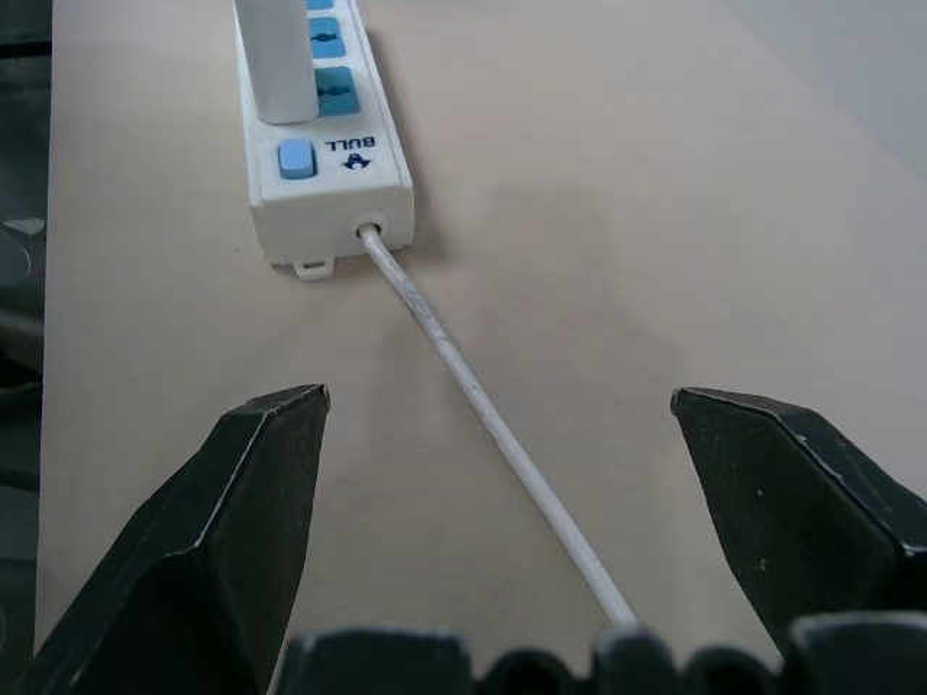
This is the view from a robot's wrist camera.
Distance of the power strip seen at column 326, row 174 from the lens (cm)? 21 centimeters
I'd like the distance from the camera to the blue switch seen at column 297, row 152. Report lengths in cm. 21 centimeters
